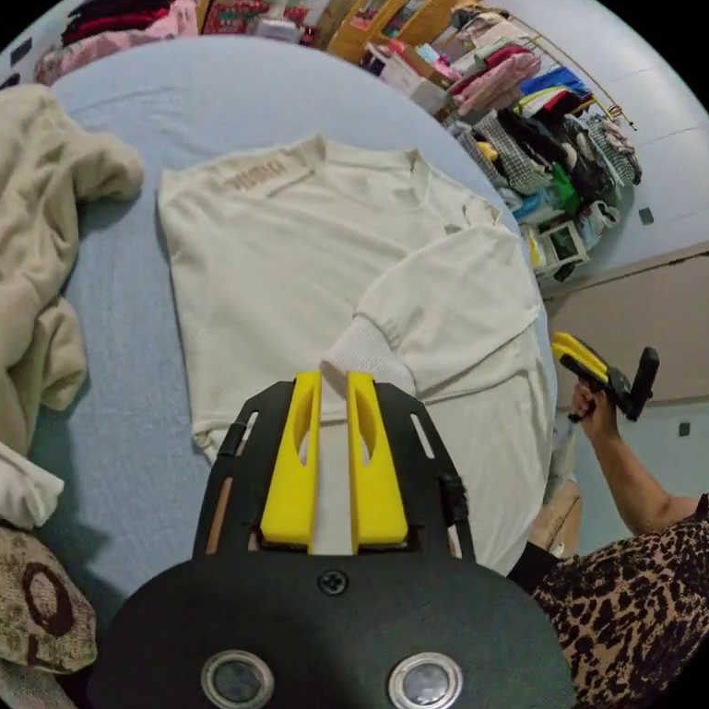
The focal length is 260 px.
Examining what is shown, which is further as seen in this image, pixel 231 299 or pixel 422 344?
pixel 422 344

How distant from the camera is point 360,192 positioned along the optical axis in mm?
313

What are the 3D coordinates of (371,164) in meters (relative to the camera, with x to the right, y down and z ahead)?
(0.030, -0.286, 0.338)

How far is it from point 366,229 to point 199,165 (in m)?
0.210

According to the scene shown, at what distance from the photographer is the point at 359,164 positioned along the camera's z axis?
12.81 inches

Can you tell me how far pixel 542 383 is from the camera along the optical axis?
485 millimetres

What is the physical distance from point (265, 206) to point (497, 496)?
0.524 m

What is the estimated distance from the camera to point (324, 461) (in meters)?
0.231

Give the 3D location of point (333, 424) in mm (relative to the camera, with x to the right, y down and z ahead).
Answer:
(-20, 67, 243)

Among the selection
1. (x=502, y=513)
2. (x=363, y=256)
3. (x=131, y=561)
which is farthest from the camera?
(x=502, y=513)

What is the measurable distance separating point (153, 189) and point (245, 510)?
12.26 inches

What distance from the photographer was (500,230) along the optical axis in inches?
19.52

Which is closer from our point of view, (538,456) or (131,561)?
(131,561)

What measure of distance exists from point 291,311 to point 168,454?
6.67 inches

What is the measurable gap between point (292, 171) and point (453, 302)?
0.886 ft

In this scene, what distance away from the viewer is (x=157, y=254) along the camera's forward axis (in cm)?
18.9

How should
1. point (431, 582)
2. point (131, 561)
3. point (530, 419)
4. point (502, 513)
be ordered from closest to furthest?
point (431, 582)
point (131, 561)
point (502, 513)
point (530, 419)

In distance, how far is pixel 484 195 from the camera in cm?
50.8

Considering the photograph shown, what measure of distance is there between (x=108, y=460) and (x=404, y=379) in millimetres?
301

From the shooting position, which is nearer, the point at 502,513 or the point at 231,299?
the point at 231,299

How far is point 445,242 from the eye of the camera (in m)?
0.382

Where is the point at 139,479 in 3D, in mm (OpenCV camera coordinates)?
(-178, 101, 153)

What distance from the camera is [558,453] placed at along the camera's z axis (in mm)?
1251
